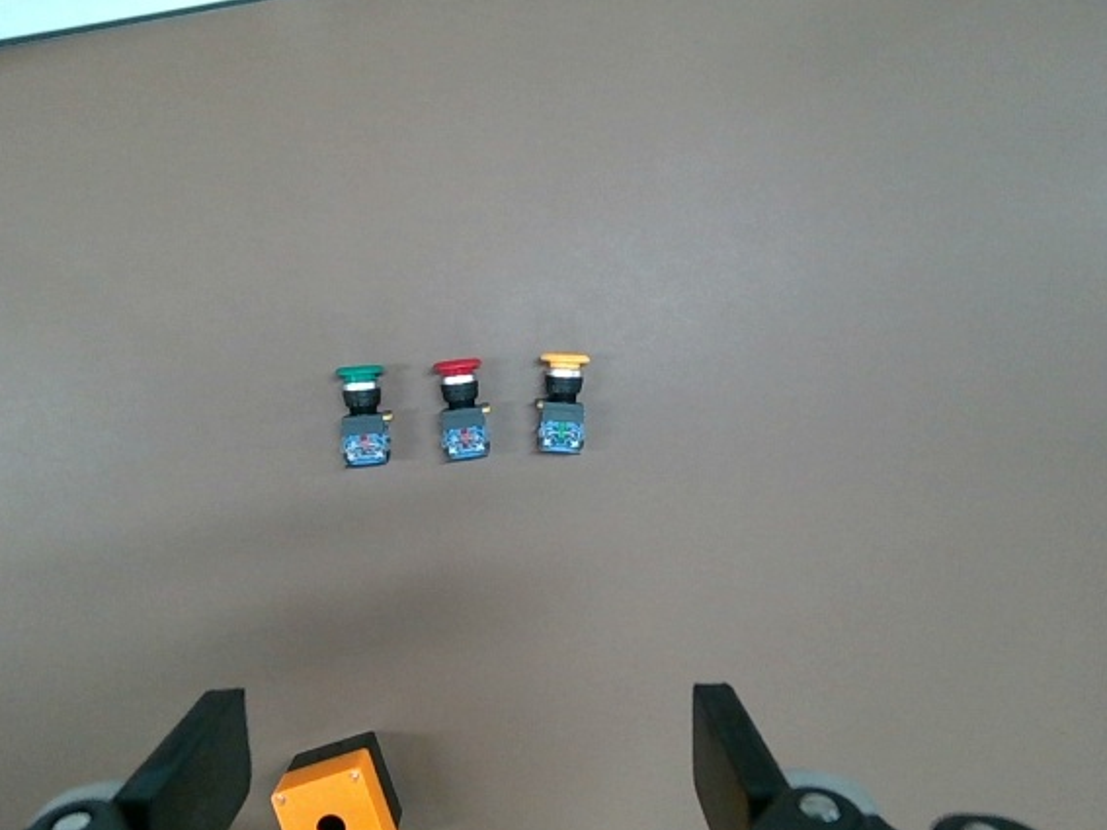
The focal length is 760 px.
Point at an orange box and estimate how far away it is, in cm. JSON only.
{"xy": [334, 803], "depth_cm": 56.6}
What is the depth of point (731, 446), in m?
0.618
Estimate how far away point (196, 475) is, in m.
0.615
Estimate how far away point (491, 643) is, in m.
0.625
